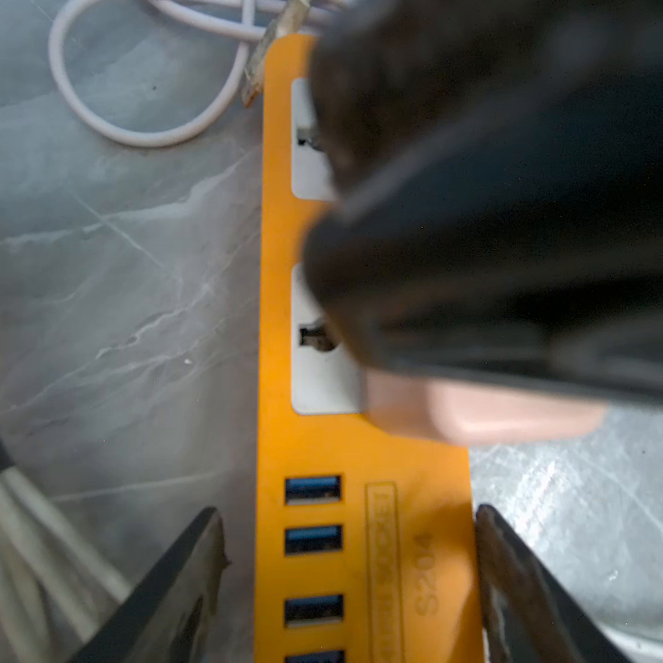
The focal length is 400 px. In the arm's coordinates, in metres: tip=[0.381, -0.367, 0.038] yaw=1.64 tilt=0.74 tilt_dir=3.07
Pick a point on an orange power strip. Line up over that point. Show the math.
Orange power strip: at (347, 458)
Going straight down, the gripper lands at: (349, 526)
Error right in the image ~ -0.002 m
Error up in the image ~ 0.015 m
Image right, in the arm's axes = (cos(yaw), sin(yaw)) = (cos(1.64), sin(1.64)) = (-0.069, 0.998)
Image up, in the arm's axes = (-sin(yaw), cos(yaw)) = (-0.998, -0.069)
Move = error right * image right + error up * image up = -0.002 * (-0.069, 0.998) + 0.015 * (-0.998, -0.069) = (-0.015, -0.003) m
New position = tip + move = (0.381, -0.367) + (-0.015, -0.003) = (0.366, -0.370) m
Distance to move = sqrt((-0.015)**2 + (-0.003)**2) = 0.015 m
Lined up already (within 0.02 m)? 0.015 < 0.02, so yes
